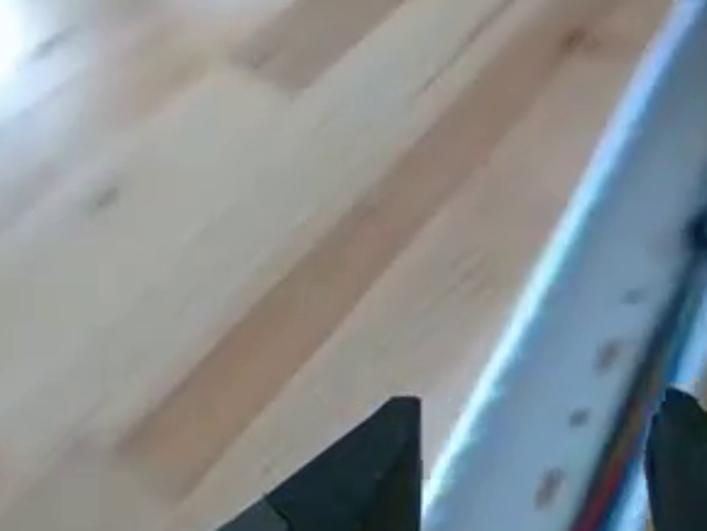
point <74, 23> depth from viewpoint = 41 cm.
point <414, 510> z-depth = 9 cm.
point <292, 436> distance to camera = 27 cm.
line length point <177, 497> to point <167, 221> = 12 cm.
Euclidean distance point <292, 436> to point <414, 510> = 18 cm.
